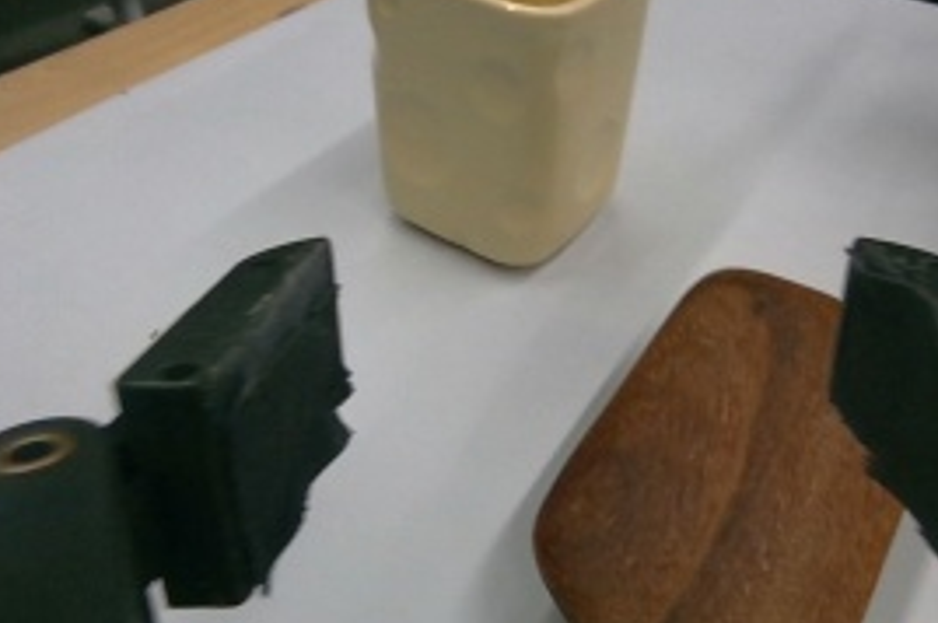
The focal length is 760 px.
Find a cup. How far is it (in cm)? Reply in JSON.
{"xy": [530, 145], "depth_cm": 25.7}
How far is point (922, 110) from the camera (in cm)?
41.8
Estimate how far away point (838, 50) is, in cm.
46.2
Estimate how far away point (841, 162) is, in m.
0.377
